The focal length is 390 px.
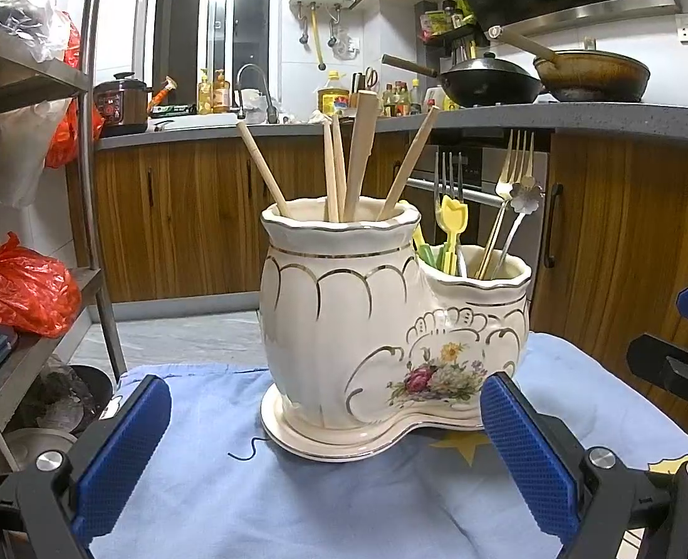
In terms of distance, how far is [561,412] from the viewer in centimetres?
26.0

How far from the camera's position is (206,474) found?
19.5 centimetres

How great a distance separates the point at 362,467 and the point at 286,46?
2.13 meters

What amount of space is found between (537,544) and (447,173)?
887mm

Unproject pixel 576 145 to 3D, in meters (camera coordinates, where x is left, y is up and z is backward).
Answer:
(-0.388, 0.218, -0.526)

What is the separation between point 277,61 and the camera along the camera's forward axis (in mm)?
1850

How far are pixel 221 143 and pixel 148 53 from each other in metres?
1.00

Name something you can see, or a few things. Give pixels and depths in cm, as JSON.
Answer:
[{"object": "white ceramic two-pot utensil holder", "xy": [378, 338], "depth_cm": 18.4}, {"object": "blue cloth", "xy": [302, 544], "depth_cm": 16.0}]

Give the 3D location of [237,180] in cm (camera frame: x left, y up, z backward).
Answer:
(41.9, 39.2, -144.7)

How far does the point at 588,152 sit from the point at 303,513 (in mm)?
621

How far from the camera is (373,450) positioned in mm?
210

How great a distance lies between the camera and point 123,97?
128.5cm

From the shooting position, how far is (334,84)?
1893mm

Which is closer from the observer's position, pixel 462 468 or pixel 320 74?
pixel 462 468

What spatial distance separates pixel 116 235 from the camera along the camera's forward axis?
53.31 inches

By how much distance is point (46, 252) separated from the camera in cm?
102.7

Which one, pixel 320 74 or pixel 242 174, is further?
pixel 320 74

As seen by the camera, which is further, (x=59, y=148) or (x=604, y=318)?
(x=59, y=148)
